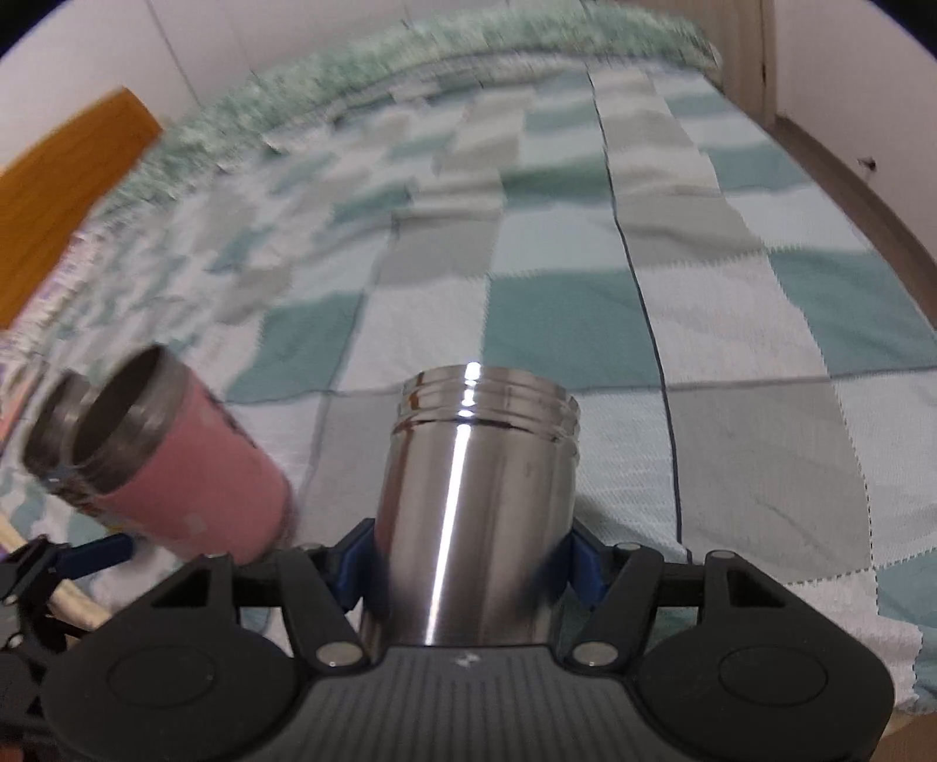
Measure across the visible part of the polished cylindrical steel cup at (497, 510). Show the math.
Real size ≈ 5.4 cm
Opposite edges: (380, 498), (573, 518)
Size in the image = √((573 − 380)² + (518 − 498)²) = 194 px
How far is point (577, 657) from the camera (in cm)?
5.7
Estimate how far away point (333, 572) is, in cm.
9.7
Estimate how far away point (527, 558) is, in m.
0.11
